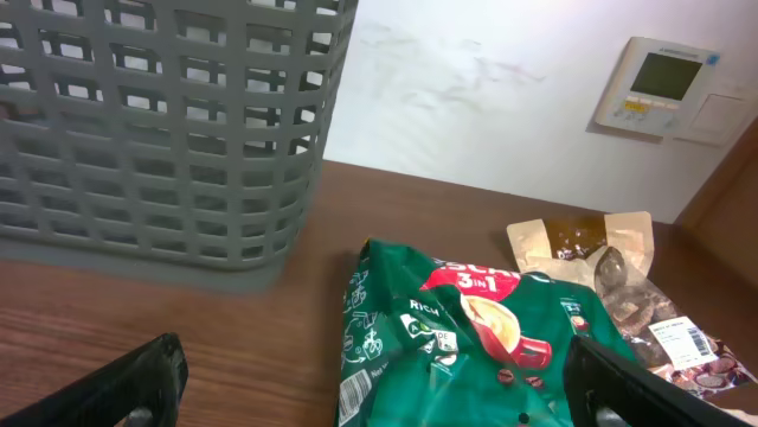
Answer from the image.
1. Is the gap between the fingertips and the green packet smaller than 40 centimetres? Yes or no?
yes
